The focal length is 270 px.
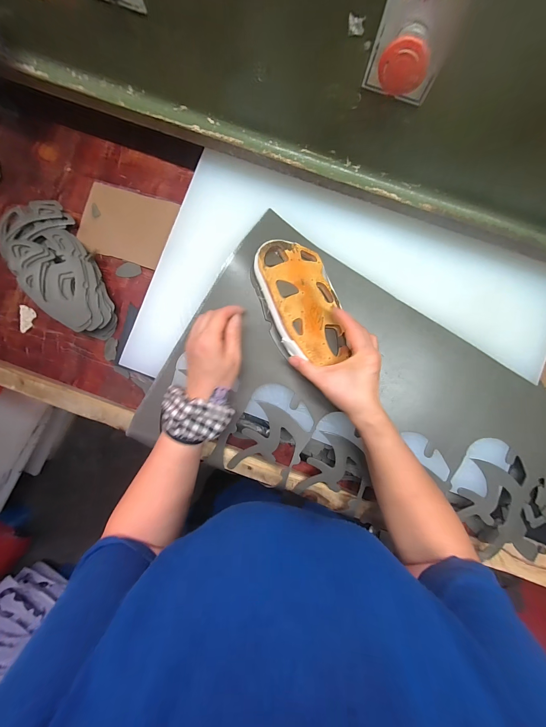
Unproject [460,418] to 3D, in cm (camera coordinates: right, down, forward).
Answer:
(27.7, 8.1, 40.0)

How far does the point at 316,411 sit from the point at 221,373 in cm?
15.8

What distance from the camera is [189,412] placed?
30.7cm

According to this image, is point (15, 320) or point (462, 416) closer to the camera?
point (462, 416)

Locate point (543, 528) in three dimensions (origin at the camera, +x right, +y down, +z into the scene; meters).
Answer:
(0.429, 0.262, 0.429)

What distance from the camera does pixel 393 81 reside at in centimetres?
22.6

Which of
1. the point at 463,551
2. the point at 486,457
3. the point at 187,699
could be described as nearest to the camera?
the point at 187,699

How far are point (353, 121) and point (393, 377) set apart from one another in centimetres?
32.2

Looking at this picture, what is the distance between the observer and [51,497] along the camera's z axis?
1214 mm

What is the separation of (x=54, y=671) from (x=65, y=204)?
23.21 inches

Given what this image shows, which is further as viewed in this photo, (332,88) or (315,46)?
(332,88)

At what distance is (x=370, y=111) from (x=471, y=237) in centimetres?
20.4

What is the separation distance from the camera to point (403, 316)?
15.92 inches

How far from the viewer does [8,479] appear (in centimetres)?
107.2

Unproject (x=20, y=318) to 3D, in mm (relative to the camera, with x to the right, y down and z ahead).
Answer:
(-429, -76, 460)

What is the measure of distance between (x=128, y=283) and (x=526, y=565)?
797 millimetres

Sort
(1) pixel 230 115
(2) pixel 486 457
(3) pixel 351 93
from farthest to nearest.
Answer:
(2) pixel 486 457, (1) pixel 230 115, (3) pixel 351 93

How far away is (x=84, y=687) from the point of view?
161 millimetres

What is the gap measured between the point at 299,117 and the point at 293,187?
0.097 metres

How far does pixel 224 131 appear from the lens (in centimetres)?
35.6

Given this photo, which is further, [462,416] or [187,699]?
[462,416]

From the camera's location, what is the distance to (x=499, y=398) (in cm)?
40.2

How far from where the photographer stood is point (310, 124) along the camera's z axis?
0.319 m
